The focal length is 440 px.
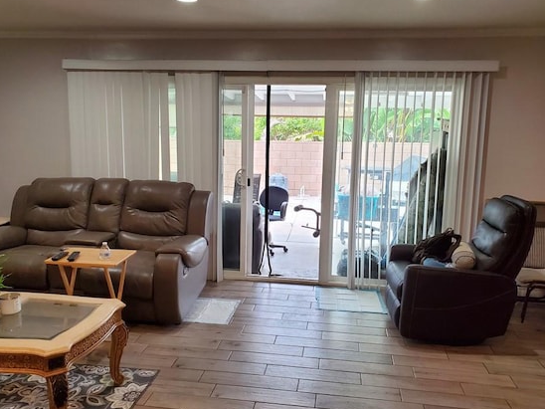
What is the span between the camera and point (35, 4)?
332 centimetres

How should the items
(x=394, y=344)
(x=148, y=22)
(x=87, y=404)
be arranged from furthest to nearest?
(x=148, y=22)
(x=394, y=344)
(x=87, y=404)

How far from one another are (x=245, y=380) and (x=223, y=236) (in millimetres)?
2066

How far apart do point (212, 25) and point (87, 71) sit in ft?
4.34

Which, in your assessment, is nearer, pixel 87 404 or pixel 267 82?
pixel 87 404

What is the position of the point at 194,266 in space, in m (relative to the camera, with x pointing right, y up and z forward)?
(-0.61, -0.48, 3.41)

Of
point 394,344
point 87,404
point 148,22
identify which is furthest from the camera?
point 148,22

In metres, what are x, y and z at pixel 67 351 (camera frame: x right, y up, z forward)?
(-0.86, -0.62, 1.83)

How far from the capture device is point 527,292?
349 centimetres

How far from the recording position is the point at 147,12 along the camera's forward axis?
11.4 feet

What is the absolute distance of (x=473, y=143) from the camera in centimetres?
388

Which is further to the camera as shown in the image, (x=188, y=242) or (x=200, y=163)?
(x=200, y=163)

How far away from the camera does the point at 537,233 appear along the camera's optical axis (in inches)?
152

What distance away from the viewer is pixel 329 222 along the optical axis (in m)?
4.23

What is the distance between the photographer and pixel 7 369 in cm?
185

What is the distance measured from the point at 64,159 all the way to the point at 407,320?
356cm

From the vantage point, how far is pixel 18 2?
10.8ft

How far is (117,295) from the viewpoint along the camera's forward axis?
3099 mm

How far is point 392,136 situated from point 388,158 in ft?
0.64

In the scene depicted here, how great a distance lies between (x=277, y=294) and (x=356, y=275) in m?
0.78

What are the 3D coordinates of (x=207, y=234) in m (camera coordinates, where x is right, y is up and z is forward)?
(-0.57, -0.26, 3.86)

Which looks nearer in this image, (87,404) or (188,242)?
(87,404)

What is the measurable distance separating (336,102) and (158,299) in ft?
7.62
